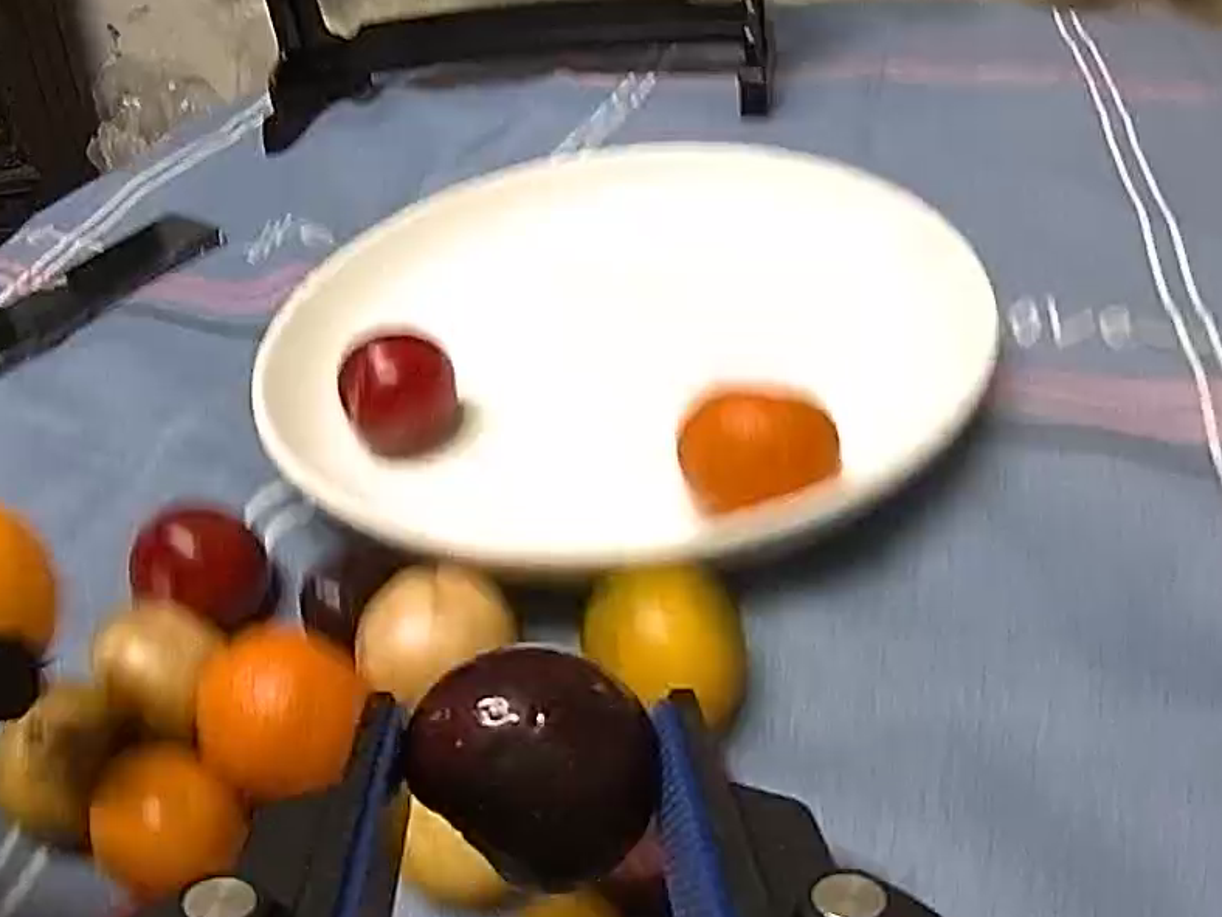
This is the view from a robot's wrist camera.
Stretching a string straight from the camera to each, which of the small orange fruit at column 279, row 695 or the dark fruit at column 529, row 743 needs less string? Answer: the dark fruit
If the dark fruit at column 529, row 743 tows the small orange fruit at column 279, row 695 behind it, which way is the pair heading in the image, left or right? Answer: right
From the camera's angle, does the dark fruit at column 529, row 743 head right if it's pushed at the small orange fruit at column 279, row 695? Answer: no
